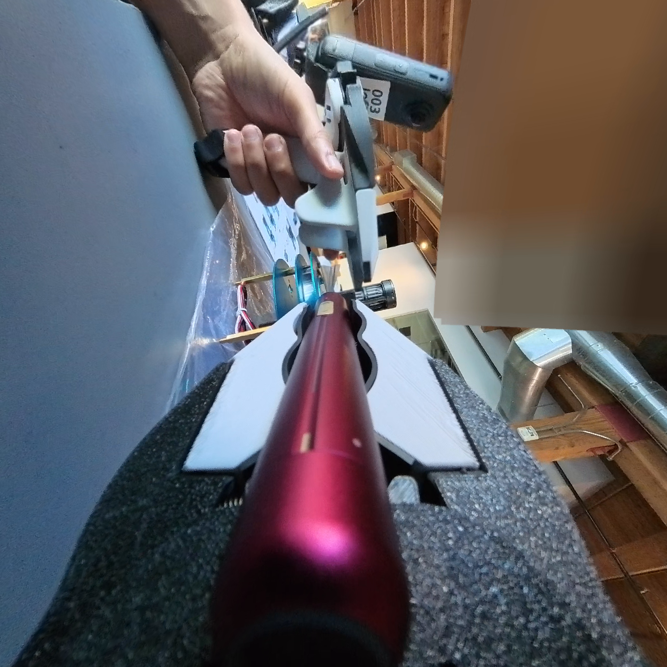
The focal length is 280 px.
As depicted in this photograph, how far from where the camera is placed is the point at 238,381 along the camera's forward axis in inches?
3.37

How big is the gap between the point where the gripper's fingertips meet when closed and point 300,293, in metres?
0.038

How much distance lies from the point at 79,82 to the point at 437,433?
0.659ft

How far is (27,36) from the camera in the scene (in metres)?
0.104

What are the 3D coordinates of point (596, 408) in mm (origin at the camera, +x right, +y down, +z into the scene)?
(2319, 663, 2466)

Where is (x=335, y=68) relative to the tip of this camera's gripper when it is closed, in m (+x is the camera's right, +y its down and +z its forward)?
(0.002, -0.183, 0.057)

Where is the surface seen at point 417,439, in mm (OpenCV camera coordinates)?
(21, 26, 69)

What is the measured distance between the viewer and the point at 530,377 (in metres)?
2.875

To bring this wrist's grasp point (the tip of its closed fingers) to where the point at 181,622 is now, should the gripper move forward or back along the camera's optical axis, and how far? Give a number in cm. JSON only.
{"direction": "back", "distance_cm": 11.3}

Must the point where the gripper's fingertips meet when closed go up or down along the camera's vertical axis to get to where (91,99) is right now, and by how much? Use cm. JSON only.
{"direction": "up", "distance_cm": 9.2}

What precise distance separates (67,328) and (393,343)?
0.113 meters

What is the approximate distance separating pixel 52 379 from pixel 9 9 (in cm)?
13.4

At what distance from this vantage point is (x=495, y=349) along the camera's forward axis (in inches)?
193.59

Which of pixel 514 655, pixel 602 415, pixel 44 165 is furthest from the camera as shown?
pixel 602 415

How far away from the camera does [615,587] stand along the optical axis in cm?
367.5

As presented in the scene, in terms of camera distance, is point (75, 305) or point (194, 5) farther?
point (194, 5)

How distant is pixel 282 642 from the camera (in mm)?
38

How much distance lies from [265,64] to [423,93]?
124 millimetres

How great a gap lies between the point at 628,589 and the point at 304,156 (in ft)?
19.359

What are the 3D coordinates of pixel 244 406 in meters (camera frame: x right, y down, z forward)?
(-0.025, 0.020, 0.077)

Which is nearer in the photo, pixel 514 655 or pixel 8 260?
pixel 514 655

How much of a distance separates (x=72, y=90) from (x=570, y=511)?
19.941 ft

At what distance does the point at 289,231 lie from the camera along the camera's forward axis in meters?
0.557

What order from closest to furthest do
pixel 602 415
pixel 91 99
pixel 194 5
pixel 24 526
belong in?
pixel 24 526 < pixel 91 99 < pixel 194 5 < pixel 602 415

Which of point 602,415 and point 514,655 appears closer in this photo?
point 514,655

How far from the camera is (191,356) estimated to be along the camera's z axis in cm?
16.0

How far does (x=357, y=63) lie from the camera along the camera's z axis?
216 millimetres
